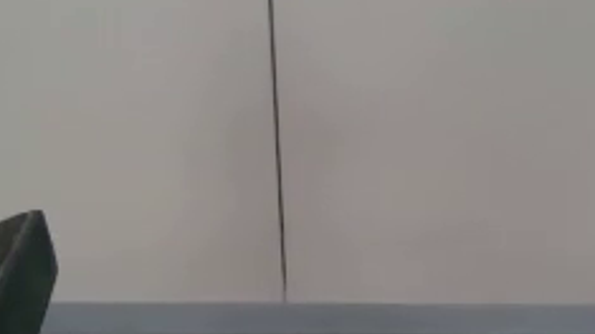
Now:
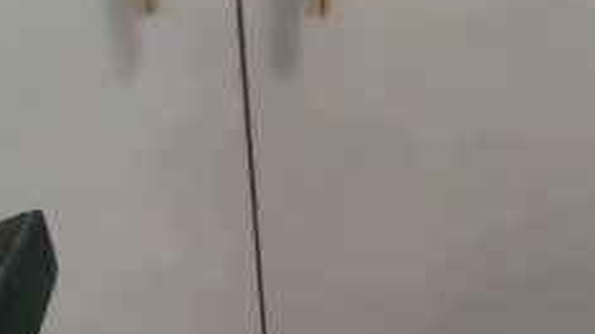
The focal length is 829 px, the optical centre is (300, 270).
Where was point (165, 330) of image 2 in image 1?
[201, 134]
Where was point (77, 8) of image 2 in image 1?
out of view
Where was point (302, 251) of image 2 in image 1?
[306, 59]
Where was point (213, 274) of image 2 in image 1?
[239, 81]
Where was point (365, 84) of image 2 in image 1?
out of view
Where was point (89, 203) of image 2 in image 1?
[150, 17]
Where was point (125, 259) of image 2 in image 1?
[174, 68]
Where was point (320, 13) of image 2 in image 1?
out of view
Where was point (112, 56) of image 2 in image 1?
out of view
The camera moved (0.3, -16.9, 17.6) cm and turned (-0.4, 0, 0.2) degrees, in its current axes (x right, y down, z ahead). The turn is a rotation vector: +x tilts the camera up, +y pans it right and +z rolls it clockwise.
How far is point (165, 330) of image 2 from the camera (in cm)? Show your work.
Match in image 1: (201, 134)
Lens distortion: small
Corrected for the turn = (201, 134) rotated by (0.4, 0, -0.2) degrees = (200, 128)
Shift in y = 128 − 330 = -202 px
Pixels from centre = 128 − 270 = -142 px
Depth = (focal length × move down − pixels from centre × move ahead) ÷ shift = (829 × (-16.9) − (-142) × 17.6) ÷ (-202) = (-14010.1 − (-2499.2)) ÷ (-202) = -11510.9 ÷ (-202) = 57.0 cm
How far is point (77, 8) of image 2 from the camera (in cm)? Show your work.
Match in image 1: out of view, so can't triangulate
Depth ≈ 40.1 cm
